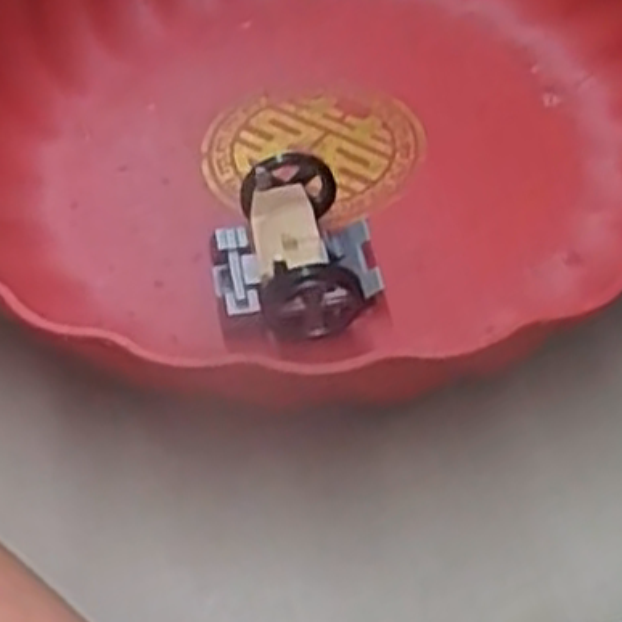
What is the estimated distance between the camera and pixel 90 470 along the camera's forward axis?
0.921 ft

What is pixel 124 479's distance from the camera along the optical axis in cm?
27.8

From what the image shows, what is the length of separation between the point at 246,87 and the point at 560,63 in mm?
107

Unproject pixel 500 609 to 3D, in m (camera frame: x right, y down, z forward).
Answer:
(0.043, 0.067, 0.255)

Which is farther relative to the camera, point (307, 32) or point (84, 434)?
point (307, 32)

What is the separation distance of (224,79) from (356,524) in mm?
183

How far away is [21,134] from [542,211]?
16.6cm

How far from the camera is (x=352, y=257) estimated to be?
317 millimetres

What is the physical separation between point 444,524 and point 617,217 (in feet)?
0.355

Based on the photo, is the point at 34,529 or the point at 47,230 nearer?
the point at 34,529

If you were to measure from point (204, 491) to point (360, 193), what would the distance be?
114 mm

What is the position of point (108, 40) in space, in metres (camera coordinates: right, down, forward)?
(-0.071, -0.095, 0.387)

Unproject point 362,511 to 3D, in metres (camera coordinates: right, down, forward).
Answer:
(0.012, 0.048, 0.272)

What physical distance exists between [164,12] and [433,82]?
10.1 centimetres

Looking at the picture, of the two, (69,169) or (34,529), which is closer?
(34,529)

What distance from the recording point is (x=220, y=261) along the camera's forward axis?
318 millimetres

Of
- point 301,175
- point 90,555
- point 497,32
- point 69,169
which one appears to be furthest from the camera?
point 497,32

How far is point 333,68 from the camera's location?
0.400 metres

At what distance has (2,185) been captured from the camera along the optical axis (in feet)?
1.111

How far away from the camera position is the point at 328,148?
357mm

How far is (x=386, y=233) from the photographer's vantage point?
0.327m

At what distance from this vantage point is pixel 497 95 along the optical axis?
0.376m

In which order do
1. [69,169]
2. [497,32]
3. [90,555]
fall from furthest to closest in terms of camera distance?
[497,32] → [69,169] → [90,555]
